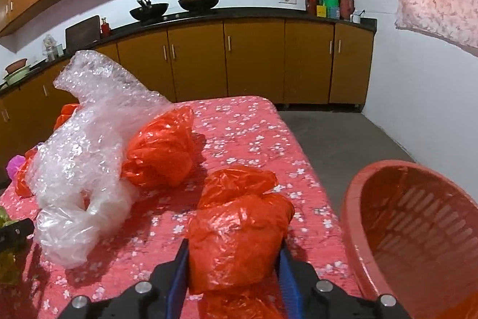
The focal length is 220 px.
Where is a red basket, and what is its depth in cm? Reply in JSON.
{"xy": [419, 241], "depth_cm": 27.6}
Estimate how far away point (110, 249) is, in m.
0.173
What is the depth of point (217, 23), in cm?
115.3
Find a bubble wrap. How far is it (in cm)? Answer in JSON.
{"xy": [77, 165], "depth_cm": 14.9}
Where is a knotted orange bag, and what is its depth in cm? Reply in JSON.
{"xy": [159, 154], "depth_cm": 18.0}
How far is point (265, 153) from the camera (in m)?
0.274
